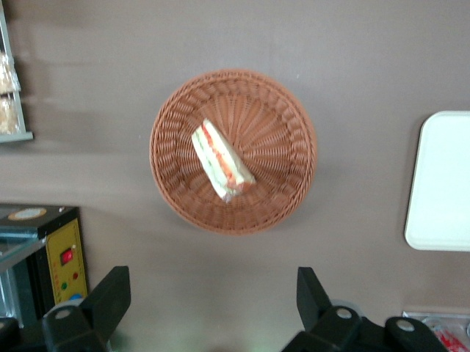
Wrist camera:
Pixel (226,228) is 2.0 inches above the tabletop.
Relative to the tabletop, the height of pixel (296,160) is 1.0 inches.
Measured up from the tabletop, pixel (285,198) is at 1.5 inches.
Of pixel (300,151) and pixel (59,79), pixel (300,151) is higher.
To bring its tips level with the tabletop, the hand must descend 15.8 inches.
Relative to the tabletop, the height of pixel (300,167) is 1.5 inches.
